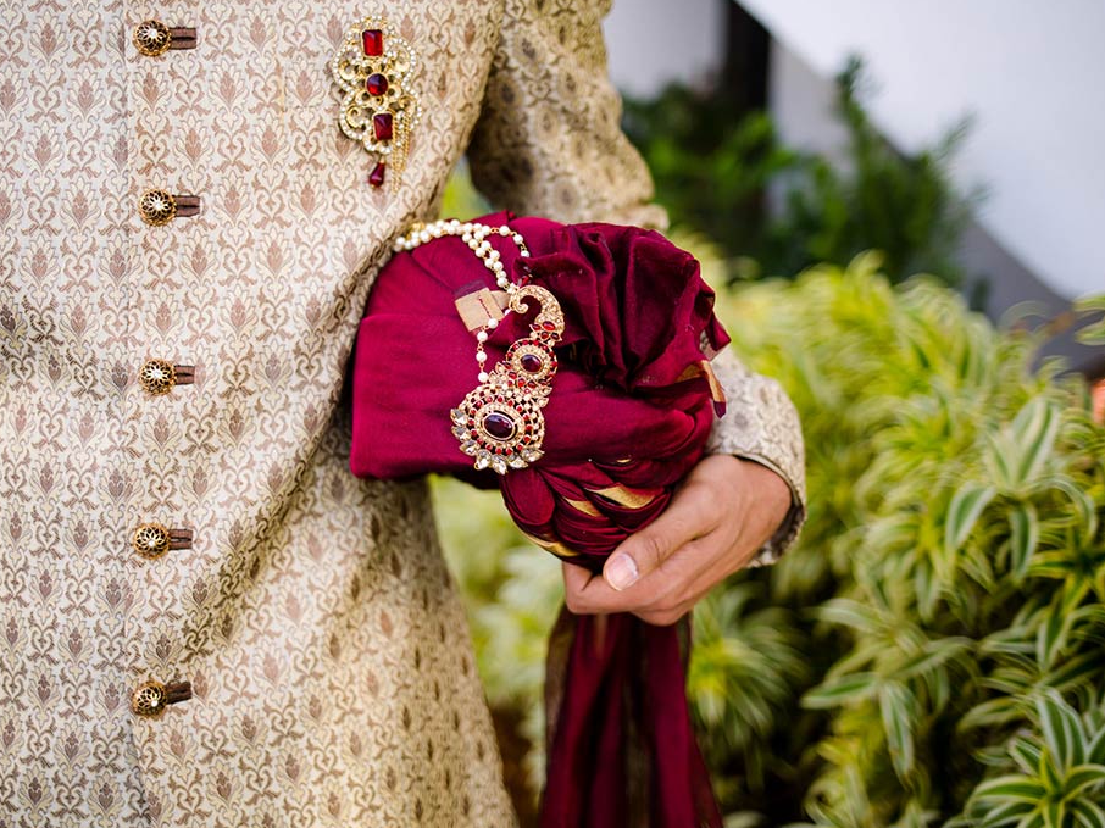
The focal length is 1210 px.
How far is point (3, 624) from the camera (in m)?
0.711
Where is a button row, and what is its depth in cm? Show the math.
Location: (160, 367)
Edges: (154, 716), (165, 24)
Size in the image = √((165 − 154)² + (716 − 24)²) = 692 px
Real size ≈ 39.0 cm
Depth = focal length × real size / size in the image = 1210 × 39.0 / 692 = 68.2 cm
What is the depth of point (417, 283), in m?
0.705
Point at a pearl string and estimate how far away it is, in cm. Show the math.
Location: (481, 253)
Edges: (451, 221), (487, 381)
Size in the image = √((487 − 451)² + (381 − 221)²) = 164 px
Real size ≈ 9.7 cm
Depth = focal length × real size / size in the image = 1210 × 9.7 / 164 = 71.6 cm
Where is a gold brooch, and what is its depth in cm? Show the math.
Location: (377, 94)
Edges: (368, 17), (393, 187)
Size in the image = √((393 − 368)² + (187 − 17)²) = 172 px
Real size ≈ 10.0 cm
Depth = focal length × real size / size in the image = 1210 × 10.0 / 172 = 70.3 cm
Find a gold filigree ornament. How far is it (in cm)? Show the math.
Location: (512, 392)
Edges: (483, 468), (550, 292)
Size in the image = √((550 − 483)² + (468 − 292)²) = 188 px
Real size ≈ 10.3 cm
Depth = focal length × real size / size in the image = 1210 × 10.3 / 188 = 66.3 cm
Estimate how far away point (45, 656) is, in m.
0.706
